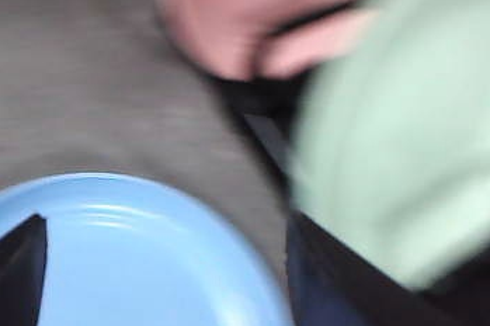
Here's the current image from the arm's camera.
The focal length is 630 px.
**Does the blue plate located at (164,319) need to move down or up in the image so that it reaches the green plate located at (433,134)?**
up

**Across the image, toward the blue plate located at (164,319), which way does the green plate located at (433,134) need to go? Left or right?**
left

